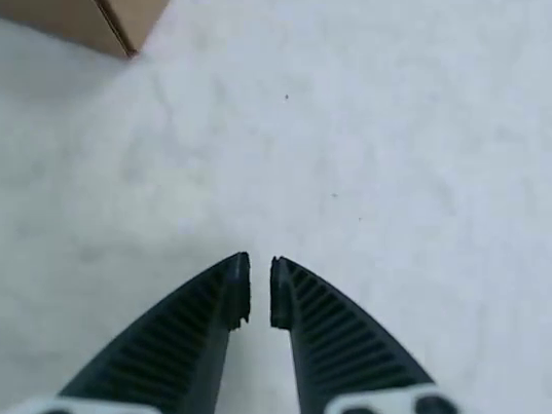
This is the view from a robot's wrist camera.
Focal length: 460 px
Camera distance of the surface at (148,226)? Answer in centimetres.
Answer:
approx. 15.2 centimetres
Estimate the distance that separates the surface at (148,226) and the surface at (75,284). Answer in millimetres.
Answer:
approx. 28 millimetres
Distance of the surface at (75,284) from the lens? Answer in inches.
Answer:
approx. 5.8 inches
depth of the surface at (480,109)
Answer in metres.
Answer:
approx. 0.155 metres
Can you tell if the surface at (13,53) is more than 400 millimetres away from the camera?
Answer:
no
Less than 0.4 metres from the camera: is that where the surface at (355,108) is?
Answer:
yes
